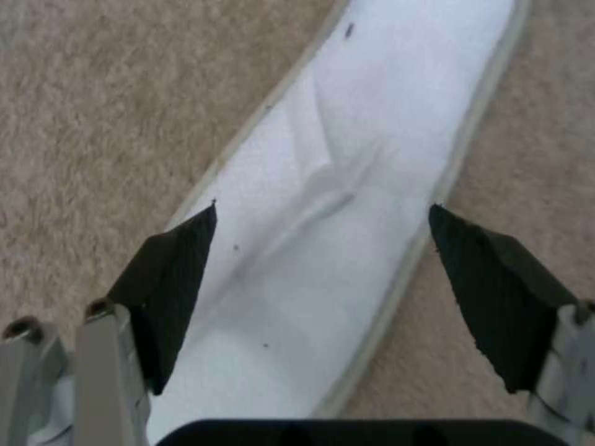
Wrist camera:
Prompt: Is it pixel (73, 149) or pixel (495, 217) that's farther from the camera?
Response: pixel (73, 149)

Prompt: Is it pixel (548, 245) or pixel (12, 137) that's farther from the camera?
Response: pixel (12, 137)

Prompt: Quick one: depth of pixel (98, 99)? I need it in cm.
Response: 17.5

Prompt: Pixel (12, 137) is how far from pixel (98, 99)? I need it in cm.
Response: 5.8

Prompt: depth of pixel (58, 183)
I need it in cm.
Response: 17.2

Prompt: Looking at this photo, what's the depth of pixel (308, 42)? I need it in cm.
Response: 16.2

